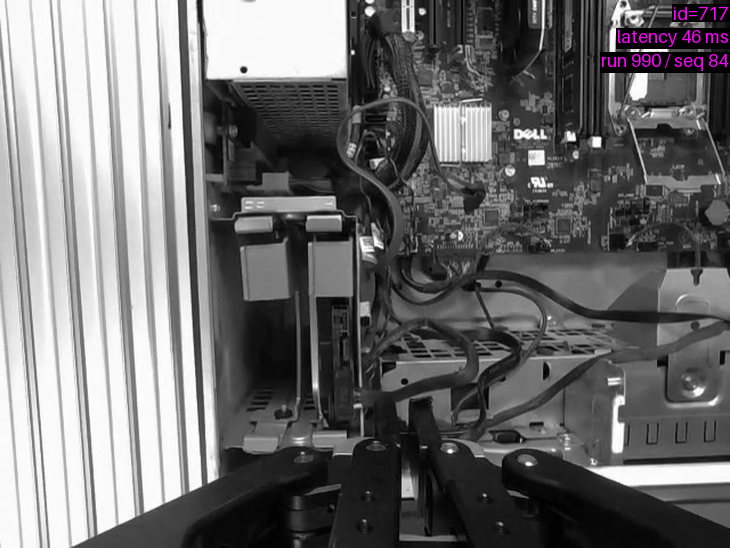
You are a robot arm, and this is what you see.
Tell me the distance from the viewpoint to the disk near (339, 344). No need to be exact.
9 inches.

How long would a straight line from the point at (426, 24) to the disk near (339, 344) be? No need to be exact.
10 inches.

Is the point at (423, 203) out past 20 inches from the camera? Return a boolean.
False

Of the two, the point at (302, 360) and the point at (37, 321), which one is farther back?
The point at (37, 321).

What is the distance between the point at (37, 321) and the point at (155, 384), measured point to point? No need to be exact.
4 inches.

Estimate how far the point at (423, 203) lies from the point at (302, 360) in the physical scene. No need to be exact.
6 inches.

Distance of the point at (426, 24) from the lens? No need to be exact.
13 inches.

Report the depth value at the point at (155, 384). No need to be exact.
14 inches.

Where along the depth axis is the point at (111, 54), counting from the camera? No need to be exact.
14 inches.

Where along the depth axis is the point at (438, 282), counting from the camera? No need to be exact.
14 inches.

